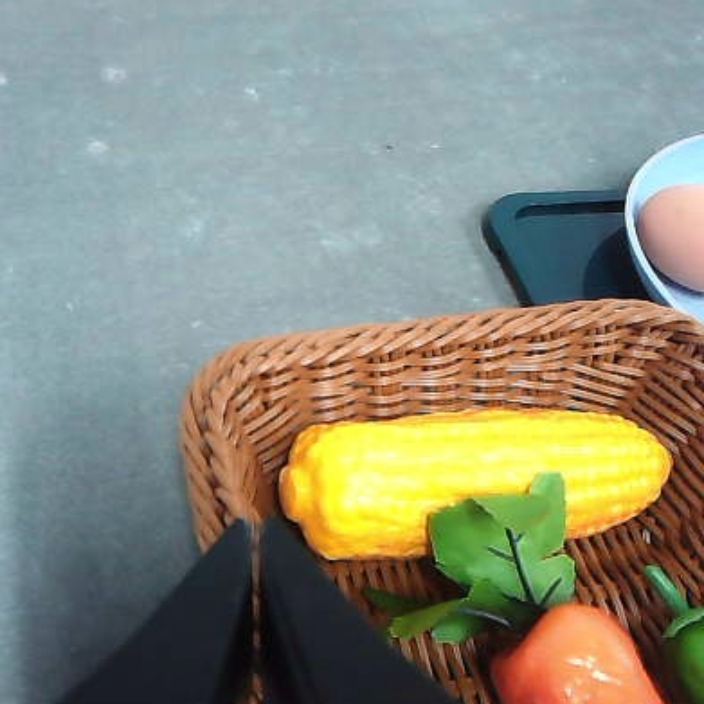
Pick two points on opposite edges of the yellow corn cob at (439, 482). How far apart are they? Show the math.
Actual span ≈ 13.5 cm
Endpoints: (282, 498), (671, 460)
Span in the image = √((671 − 282)² + (498 − 460)²) = 391 px
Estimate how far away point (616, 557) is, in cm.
29.1
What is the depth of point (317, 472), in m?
0.25
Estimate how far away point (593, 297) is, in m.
0.39
